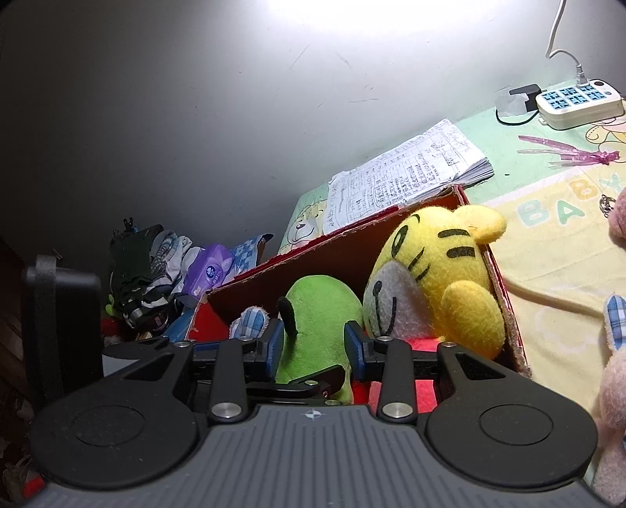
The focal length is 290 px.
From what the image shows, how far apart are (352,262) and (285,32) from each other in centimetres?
47.2

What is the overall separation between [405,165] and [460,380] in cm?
47.5

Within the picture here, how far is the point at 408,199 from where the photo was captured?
1.343 feet

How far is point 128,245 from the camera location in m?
0.728

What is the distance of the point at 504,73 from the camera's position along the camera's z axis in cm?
39.8

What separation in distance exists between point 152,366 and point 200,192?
0.748 meters

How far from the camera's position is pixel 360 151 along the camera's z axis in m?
0.595

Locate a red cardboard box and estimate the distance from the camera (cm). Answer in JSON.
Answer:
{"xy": [309, 254], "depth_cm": 25.8}

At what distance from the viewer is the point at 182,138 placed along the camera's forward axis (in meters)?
0.631

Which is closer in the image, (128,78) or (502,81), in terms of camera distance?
(502,81)

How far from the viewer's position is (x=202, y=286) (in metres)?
0.615

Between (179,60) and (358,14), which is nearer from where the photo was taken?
(358,14)

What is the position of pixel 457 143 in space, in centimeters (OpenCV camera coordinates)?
(24.3, -18.9, 43.0)

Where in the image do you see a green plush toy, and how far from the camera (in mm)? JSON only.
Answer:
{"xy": [317, 312], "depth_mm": 212}

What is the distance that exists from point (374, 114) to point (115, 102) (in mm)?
663

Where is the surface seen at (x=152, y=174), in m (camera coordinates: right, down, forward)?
(-0.464, -0.229, 0.721)

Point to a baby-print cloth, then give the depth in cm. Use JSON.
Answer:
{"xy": [547, 234], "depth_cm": 24.0}

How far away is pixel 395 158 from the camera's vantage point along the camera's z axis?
20.33 inches

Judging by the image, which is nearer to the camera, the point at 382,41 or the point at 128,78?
the point at 382,41

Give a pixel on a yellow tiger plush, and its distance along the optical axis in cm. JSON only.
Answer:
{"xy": [442, 269], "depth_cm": 13.6}

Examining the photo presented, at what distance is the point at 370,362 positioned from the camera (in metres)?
0.091

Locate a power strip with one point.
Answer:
[579,101]
